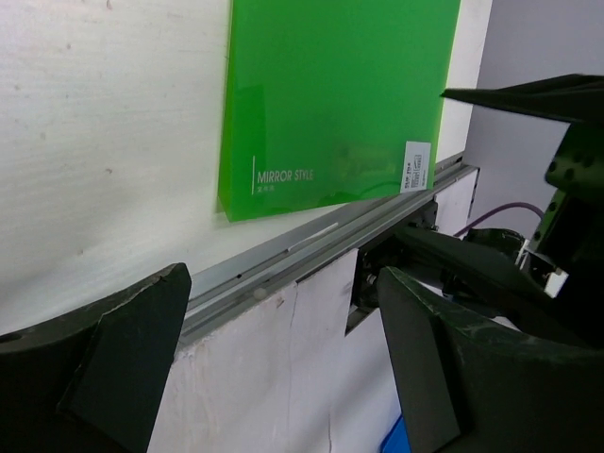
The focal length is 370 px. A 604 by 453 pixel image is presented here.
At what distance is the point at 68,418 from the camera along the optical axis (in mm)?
73

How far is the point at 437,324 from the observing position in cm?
8.6

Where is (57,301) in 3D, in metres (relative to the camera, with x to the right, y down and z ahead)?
(-0.103, 0.031, 0.160)

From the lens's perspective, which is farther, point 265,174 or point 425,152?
point 425,152

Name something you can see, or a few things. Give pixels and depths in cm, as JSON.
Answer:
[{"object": "folder", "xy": [340, 94], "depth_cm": 27.1}, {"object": "silver rail", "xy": [311, 241], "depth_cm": 31.7}]

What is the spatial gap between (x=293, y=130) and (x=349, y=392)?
14.51 inches

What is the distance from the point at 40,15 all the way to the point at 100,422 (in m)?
0.135

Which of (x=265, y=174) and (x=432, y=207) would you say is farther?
(x=432, y=207)

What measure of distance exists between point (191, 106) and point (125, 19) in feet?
0.149

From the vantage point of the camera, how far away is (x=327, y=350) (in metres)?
0.384

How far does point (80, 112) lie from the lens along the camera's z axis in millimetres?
147

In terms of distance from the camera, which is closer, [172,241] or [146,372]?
[146,372]

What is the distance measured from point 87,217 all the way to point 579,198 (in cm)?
24.2

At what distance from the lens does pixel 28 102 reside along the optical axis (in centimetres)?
13.3

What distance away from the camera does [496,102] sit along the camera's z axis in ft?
0.595

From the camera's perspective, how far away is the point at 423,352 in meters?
0.095

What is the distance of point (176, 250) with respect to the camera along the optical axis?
202 mm

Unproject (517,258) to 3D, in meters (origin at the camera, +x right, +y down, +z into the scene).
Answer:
(0.215, 0.027, 0.355)
